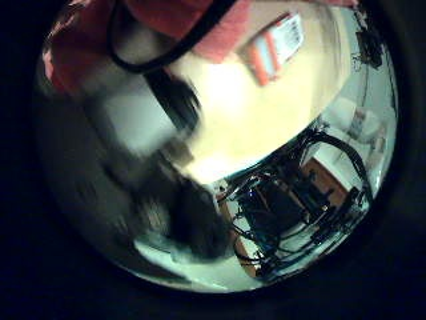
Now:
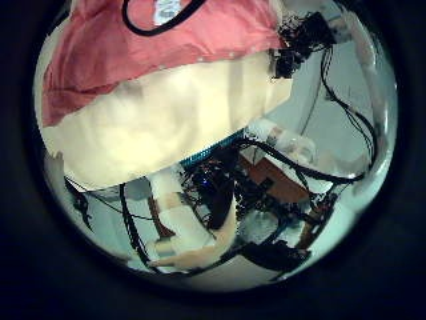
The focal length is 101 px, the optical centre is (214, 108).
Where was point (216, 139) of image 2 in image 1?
[296, 131]
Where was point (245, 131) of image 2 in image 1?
[317, 120]
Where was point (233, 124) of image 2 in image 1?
[319, 102]
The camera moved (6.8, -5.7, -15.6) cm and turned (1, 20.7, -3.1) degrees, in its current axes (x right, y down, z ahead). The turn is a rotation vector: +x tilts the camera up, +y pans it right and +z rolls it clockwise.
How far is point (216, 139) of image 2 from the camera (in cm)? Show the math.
In image 1: (296, 131)
Lens distortion: too large to triangulate
Depth ≈ 32.3 cm
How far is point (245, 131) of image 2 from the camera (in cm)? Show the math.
In image 1: (317, 120)
Lens distortion: too large to triangulate
Depth ≈ 47.7 cm
